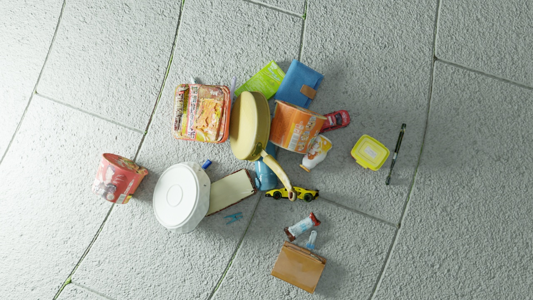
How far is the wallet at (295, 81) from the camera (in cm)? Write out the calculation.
Endpoints: (308, 67), (290, 103)
Physical span ≈ 11.9 cm
Apparent span = √((308 - 290)² + (103 - 67)²) = 40 px
Focal length ≈ 380 px
Distance from the camera = focal length · physical span / apparent span = 380 · 11.9 / 40 = 113.0 cm
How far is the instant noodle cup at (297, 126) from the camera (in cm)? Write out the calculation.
Endpoints: (275, 101), (326, 118)
Physical span ≈ 14.7 cm
Apparent span = √((326 - 275)² + (118 - 101)²) = 54 px
Distance from the camera = focal length · physical span / apparent span = 380 · 14.7 / 54 = 103.4 cm
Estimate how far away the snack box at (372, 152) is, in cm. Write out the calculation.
Endpoints: (355, 143), (383, 163)
Physical span ≈ 9.6 cm
Apparent span = √((383 - 355)² + (163 - 143)²) = 34 px
Distance from the camera = focal length · physical span / apparent span = 380 · 9.6 / 34 = 107.3 cm
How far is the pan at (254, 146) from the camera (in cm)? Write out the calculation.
Endpoints: (256, 90), (290, 201)
Physical span ≈ 30.7 cm
Apparent span = √((290 - 256)² + (201 - 90)²) = 116 px
Distance from the camera = focal length · physical span / apparent span = 380 · 30.7 / 116 = 100.6 cm
